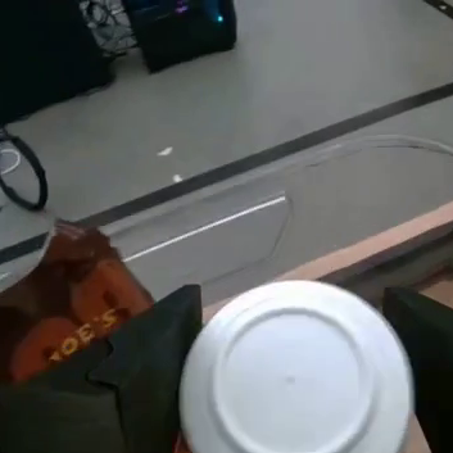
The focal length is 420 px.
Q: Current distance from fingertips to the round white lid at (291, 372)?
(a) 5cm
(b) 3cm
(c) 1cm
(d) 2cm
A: (b)
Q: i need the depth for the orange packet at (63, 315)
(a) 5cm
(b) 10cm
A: (b)
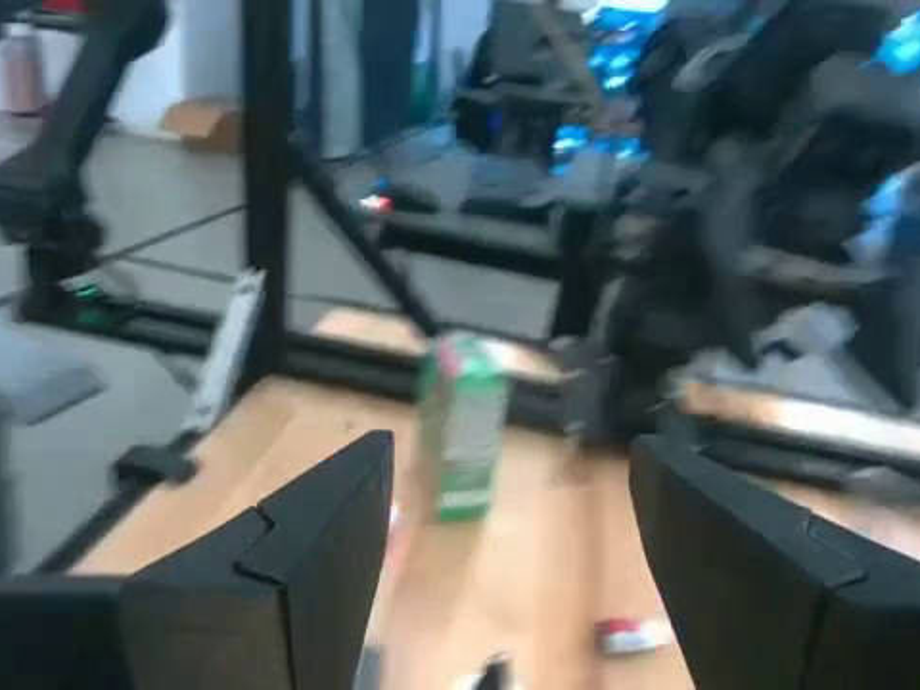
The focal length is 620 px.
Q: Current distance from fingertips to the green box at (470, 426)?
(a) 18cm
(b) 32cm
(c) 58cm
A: (b)
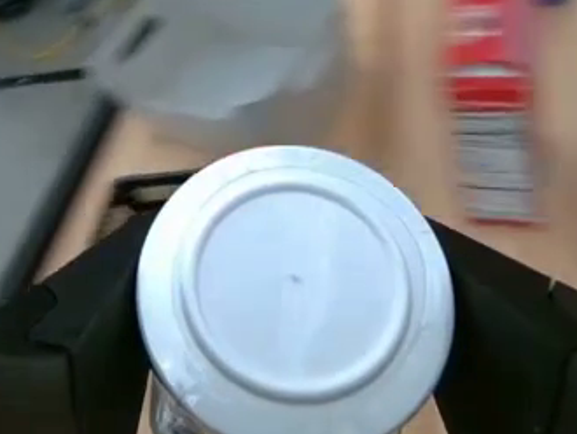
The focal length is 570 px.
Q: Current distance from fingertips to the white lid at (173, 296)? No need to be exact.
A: 4cm
